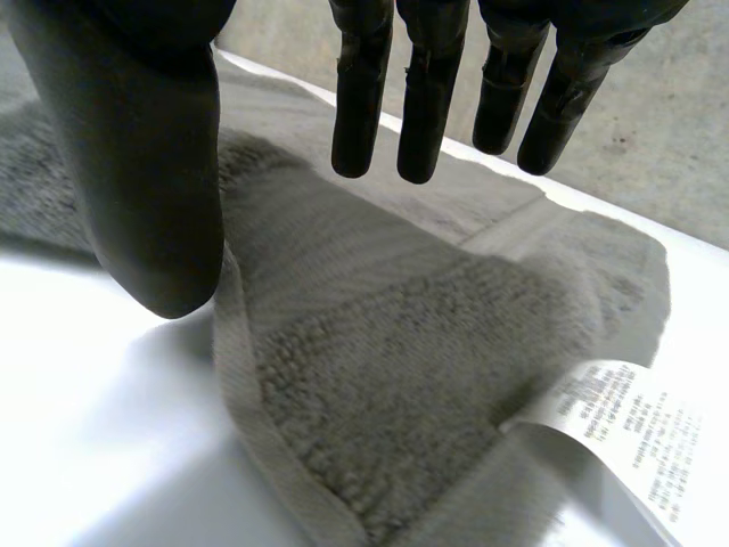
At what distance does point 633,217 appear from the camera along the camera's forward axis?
567 millimetres

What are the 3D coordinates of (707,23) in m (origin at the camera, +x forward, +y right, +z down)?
(0.504, 0.393, -0.279)

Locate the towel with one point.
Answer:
(433, 341)

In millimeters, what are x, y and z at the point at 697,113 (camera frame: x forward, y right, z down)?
(526, 399, -185)

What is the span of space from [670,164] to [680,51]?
0.424 ft

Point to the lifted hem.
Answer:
[245,376]

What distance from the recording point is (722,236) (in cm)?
53.8

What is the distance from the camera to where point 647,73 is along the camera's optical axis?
0.544 metres

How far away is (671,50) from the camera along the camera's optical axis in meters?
0.526

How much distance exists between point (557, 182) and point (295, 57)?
0.522 m

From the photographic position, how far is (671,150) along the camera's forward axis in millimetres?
548

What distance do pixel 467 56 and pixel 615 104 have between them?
21.6 cm

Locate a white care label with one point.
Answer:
(621,426)

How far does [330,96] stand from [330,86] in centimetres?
6.1

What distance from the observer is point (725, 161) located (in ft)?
1.712

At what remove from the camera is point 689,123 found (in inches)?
20.95

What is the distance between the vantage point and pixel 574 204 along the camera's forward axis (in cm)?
54.6
